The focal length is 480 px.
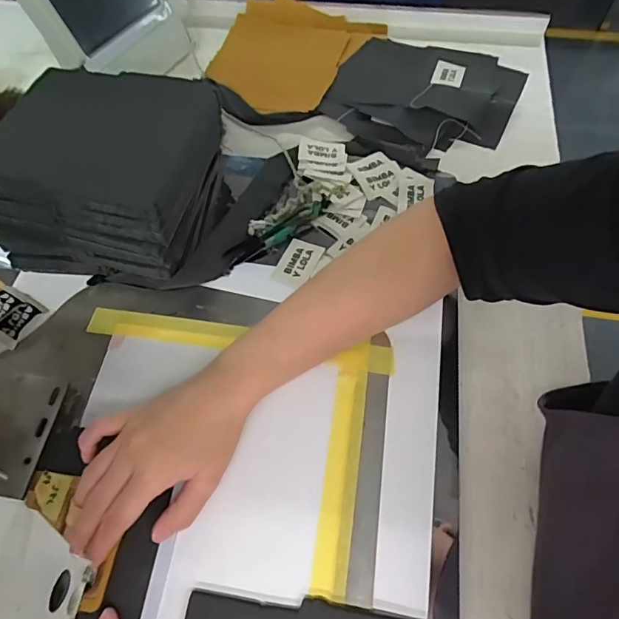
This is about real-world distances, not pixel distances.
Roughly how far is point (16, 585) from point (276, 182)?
1.317ft

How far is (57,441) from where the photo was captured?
0.368 m

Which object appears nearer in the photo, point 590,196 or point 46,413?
point 590,196

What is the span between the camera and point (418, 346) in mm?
404

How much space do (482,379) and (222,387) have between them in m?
0.219

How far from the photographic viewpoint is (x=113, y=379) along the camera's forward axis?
39.6 centimetres

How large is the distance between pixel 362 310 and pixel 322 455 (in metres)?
0.121

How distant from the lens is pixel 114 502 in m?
0.315

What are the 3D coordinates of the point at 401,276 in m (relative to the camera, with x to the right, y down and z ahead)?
(0.065, -0.023, 0.334)

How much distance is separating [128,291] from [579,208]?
355 millimetres

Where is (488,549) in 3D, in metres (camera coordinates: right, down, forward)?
(0.132, 0.176, 0.352)

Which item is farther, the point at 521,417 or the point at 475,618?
the point at 521,417

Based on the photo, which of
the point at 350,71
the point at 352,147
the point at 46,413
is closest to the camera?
the point at 46,413

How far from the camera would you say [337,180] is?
48.1 centimetres

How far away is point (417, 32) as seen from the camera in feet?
2.123

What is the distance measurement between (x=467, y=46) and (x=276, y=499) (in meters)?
0.607

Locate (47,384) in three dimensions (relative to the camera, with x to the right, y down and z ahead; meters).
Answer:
(-0.211, 0.060, 0.382)

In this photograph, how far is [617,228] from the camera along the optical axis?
245 millimetres

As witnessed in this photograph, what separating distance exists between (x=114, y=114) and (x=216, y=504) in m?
0.328

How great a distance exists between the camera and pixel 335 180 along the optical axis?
1.580ft

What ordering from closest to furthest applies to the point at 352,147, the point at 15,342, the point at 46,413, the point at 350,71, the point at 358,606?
1. the point at 358,606
2. the point at 46,413
3. the point at 15,342
4. the point at 352,147
5. the point at 350,71

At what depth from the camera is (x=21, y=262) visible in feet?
1.413

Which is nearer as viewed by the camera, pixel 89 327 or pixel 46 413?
pixel 46 413
